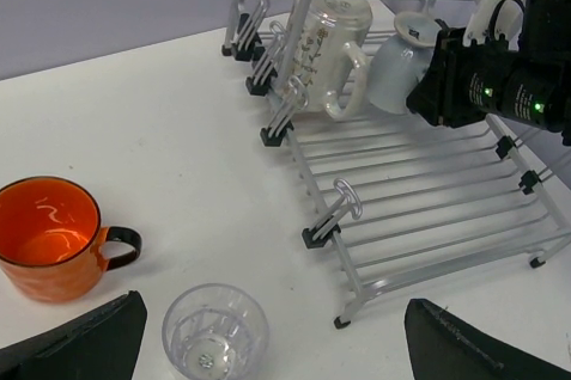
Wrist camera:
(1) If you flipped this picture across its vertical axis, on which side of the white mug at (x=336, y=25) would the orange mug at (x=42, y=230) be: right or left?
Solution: right
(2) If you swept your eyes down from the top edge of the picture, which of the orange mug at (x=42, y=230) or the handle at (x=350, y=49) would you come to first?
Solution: the handle
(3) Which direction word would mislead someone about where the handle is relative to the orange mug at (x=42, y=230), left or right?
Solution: left
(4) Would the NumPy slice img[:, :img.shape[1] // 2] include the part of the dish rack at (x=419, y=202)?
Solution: no
